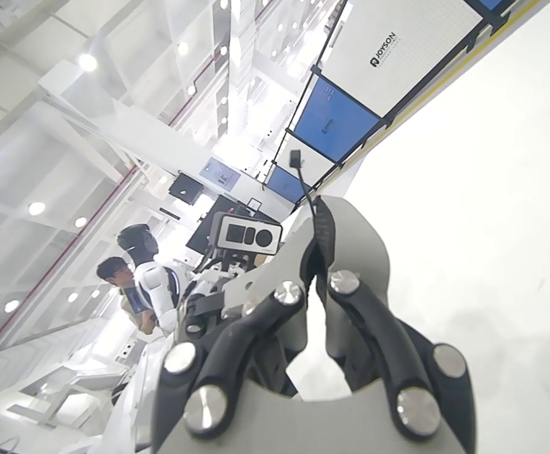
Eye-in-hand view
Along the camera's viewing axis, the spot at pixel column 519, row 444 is 12 cm out.
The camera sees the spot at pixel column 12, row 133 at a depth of 582 cm.
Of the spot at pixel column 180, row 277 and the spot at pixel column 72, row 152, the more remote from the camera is the spot at pixel column 72, row 152.
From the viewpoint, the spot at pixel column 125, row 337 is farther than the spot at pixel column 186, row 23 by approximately 213 cm.
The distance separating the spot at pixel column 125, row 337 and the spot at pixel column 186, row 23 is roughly 847 cm.
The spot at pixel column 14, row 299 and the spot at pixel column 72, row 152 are 369 cm apart.
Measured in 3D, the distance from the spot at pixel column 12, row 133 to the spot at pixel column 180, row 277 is 610 cm.
